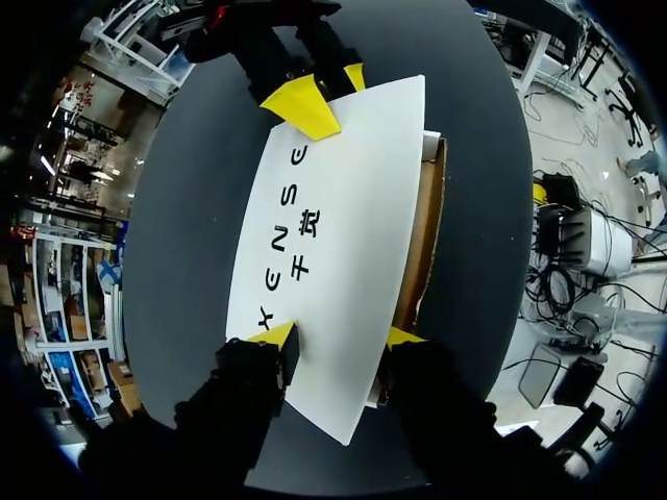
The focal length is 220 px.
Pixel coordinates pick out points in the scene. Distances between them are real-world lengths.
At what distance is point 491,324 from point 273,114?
310 mm

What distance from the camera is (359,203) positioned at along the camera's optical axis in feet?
0.314

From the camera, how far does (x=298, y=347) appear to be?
0.105m

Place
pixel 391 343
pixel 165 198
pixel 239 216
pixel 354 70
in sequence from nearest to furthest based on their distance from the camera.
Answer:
pixel 391 343 < pixel 354 70 < pixel 239 216 < pixel 165 198

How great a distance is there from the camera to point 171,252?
0.262 metres

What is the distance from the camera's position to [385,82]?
18.4cm

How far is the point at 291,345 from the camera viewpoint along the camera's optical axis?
0.306 feet

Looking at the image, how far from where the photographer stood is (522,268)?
0.432 ft

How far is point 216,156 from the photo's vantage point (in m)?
0.247

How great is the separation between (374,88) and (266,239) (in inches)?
4.53

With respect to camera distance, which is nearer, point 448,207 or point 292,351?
point 292,351

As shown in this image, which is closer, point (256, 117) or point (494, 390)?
point (494, 390)

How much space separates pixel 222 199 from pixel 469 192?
25.5 cm

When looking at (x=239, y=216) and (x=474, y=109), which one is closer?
(x=474, y=109)

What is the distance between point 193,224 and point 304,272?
222 mm

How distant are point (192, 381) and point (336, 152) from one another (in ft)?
1.180

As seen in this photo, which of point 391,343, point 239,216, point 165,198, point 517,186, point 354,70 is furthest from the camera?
point 165,198

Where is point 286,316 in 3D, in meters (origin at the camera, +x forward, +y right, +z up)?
(0.117, -0.028, -0.040)

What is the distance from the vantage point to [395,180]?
0.280ft

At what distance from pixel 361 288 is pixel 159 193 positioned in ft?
1.324

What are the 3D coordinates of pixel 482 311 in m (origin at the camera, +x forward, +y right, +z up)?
(0.140, 0.115, -0.053)

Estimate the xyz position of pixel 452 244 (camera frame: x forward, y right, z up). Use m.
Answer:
(0.154, 0.091, 0.000)

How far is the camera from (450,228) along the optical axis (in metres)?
0.155
